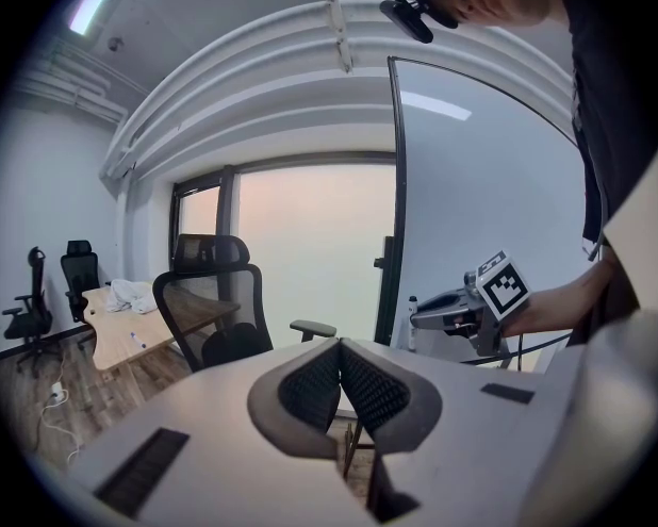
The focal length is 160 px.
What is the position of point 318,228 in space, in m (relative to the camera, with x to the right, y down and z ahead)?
(-0.072, -0.250, 1.120)

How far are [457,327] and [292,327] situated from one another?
2.260ft

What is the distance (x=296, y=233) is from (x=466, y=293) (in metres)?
1.085

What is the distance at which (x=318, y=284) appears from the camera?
1153 mm

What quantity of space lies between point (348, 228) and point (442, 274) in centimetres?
82.2

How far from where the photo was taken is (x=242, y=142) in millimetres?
835

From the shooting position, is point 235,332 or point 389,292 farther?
point 235,332

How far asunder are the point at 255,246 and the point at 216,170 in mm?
827

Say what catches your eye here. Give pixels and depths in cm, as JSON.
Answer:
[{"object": "marker", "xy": [412, 306], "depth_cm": 26.4}]

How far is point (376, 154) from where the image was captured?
96.2 centimetres

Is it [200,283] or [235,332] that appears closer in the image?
[200,283]

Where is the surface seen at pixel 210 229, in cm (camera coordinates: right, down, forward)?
(-112.3, -31.8, 130.9)

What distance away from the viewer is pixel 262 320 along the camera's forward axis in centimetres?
76.8

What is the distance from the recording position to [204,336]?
1.864ft

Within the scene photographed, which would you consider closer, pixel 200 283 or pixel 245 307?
pixel 200 283

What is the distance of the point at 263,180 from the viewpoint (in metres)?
1.171

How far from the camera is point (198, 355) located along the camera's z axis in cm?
50.3

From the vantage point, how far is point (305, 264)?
1.162m
